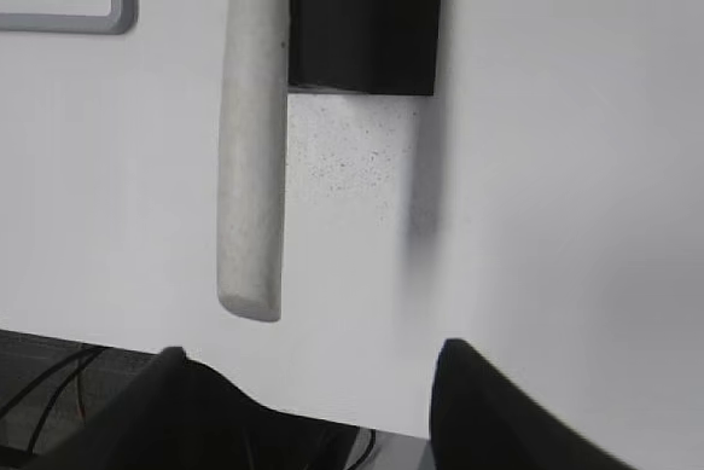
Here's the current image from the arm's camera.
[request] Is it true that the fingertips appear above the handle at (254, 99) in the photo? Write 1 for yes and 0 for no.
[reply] 0.
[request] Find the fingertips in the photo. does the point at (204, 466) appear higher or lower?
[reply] Lower.
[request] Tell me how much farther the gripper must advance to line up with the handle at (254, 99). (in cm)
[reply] Approx. 7.3 cm.
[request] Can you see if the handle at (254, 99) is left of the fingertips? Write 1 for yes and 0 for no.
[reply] 1
